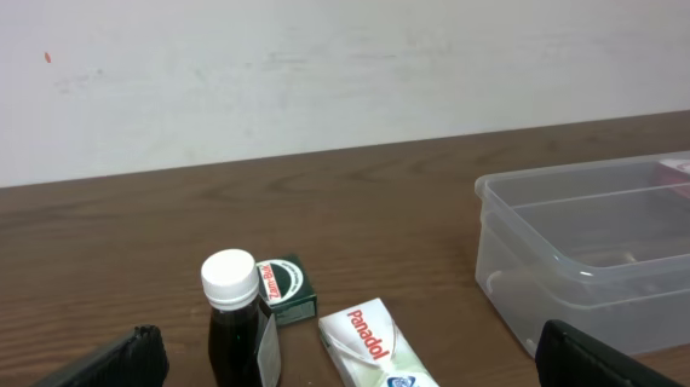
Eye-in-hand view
Is the white cap's width bigger than 1 cm? Yes or no?
yes
Guess how far the bottle is from the lens. Reply in plain English.
21.9 cm.
Along the viewing direction, how far away is the white cap? Reply in plain English.
Close to 20.7 cm.
Now find how far the bottle seen at [243, 344] is from the white cap seen at [230, 271]. Reply in plain English.
I get 4.4 cm.
Please report the distance between the lens and the small green box. Reply in plain English.
I'd say 32.0 cm.
